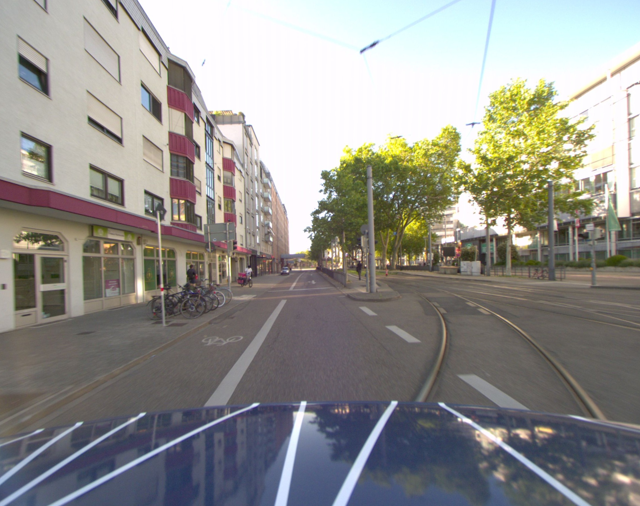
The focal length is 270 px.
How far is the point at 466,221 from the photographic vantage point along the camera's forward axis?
230ft

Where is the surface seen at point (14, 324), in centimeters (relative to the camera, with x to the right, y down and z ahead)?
(-853, 199, 684)

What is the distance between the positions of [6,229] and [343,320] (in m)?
9.93

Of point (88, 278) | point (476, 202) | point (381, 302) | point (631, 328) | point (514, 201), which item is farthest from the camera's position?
point (476, 202)

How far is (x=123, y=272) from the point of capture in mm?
12120

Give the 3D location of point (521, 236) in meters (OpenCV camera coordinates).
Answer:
(37.92, -2.91, 53.73)

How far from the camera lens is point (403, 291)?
723 inches

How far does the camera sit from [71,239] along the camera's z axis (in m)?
8.84

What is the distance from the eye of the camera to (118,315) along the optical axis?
961cm

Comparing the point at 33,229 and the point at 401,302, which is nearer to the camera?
the point at 33,229

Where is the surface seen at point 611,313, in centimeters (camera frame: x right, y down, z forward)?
(978, 206, 961)

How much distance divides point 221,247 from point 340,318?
15.1 m

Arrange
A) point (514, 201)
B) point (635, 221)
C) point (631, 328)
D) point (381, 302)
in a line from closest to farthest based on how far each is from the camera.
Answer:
point (631, 328) → point (381, 302) → point (514, 201) → point (635, 221)

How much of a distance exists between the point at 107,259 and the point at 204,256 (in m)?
10.3

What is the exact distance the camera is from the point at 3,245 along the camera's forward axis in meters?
6.73

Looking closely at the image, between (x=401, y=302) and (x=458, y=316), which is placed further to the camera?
(x=401, y=302)

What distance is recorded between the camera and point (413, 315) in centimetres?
941

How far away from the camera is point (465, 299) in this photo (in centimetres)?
1348

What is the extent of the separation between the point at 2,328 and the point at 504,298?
62.5 ft

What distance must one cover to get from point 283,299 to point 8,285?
10.1 m

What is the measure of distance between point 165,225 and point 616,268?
137ft

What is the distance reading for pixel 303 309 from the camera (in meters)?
10.6

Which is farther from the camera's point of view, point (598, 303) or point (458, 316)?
point (598, 303)
